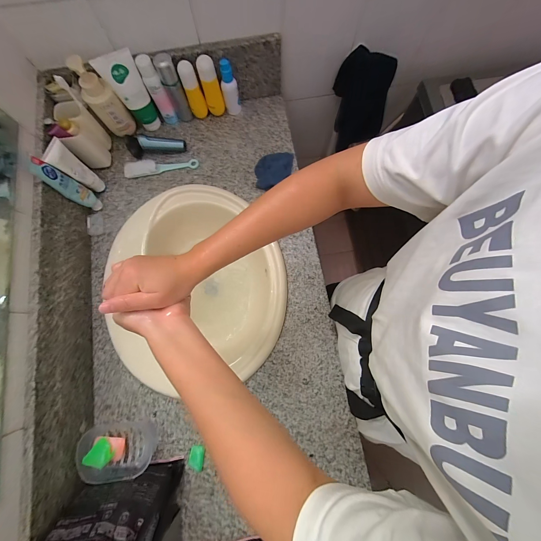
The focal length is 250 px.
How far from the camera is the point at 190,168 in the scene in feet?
2.322

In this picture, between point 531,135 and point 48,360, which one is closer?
point 531,135

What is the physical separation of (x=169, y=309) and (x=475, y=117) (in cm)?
36.1

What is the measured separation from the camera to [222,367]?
0.282 m

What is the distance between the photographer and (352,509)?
0.627 feet

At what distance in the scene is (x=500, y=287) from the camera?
0.185 metres

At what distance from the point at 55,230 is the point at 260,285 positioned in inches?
19.36

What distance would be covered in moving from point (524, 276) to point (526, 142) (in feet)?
0.332

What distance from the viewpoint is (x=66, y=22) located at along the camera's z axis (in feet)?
1.762

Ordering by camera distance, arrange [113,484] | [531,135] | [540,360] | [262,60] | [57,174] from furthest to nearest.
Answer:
[262,60] → [57,174] → [113,484] → [531,135] → [540,360]

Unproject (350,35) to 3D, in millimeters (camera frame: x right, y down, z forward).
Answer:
(217, -637, 668)

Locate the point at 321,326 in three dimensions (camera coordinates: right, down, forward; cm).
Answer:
(12.4, 13.9, 60.6)

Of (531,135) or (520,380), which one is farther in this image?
(531,135)

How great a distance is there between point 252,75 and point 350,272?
1183 millimetres

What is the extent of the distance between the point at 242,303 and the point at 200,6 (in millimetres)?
717

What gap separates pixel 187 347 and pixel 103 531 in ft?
1.301

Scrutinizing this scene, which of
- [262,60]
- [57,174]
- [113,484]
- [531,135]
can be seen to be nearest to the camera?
[531,135]

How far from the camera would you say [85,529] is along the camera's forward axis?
1.337ft

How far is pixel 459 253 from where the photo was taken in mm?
230

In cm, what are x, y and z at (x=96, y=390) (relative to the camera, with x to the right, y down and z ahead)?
(-41.3, 28.5, 58.7)

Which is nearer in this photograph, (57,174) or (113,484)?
(113,484)

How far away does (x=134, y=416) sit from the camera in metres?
0.574

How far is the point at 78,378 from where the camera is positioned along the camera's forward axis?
559 mm
